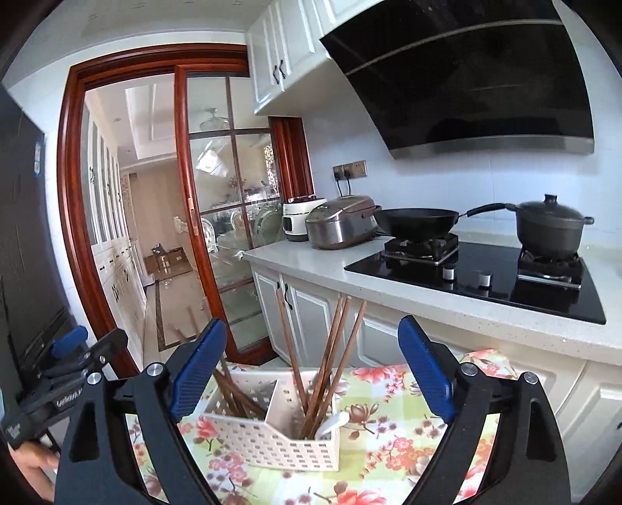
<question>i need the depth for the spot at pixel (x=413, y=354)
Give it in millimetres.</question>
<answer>It's roughly 98mm from the lens.</answer>
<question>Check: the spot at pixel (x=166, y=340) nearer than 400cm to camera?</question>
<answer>yes</answer>
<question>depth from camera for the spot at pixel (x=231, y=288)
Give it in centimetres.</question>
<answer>It's about 151.1cm away.</answer>
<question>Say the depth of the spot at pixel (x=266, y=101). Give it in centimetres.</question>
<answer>Approximately 115.4cm.</answer>
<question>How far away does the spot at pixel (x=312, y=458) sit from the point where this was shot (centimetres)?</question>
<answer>It's roughly 22.4cm from the lens.</answer>
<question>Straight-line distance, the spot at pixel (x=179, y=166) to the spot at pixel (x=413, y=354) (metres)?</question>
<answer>Approximately 1.479m.</answer>
